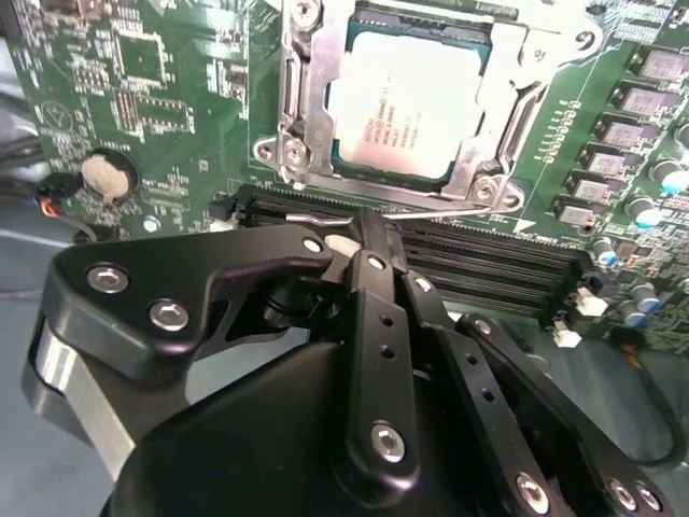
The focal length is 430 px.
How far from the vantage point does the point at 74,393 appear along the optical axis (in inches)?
2.73

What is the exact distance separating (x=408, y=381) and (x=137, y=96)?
0.479 feet

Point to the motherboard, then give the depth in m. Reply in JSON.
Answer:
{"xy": [162, 97], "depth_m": 0.157}

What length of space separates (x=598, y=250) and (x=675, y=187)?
3.3 cm

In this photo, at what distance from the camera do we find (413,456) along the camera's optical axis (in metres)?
0.062

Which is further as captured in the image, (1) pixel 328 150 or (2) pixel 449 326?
(1) pixel 328 150

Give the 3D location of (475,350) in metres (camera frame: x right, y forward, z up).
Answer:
(0.031, 0.100, -0.022)

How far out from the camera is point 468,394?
82mm

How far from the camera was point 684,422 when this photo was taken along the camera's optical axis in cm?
16.9

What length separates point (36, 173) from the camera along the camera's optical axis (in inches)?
8.08

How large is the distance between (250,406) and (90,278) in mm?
33

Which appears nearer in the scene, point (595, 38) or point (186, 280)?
point (186, 280)

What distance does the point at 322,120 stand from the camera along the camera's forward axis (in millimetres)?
146

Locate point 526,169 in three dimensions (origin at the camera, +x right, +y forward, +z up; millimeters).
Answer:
(67, 154, 31)

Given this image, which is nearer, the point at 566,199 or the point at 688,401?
the point at 566,199

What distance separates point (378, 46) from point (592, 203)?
0.096m

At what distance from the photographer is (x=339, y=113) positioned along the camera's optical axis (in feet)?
0.470

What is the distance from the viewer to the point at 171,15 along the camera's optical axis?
0.139 m
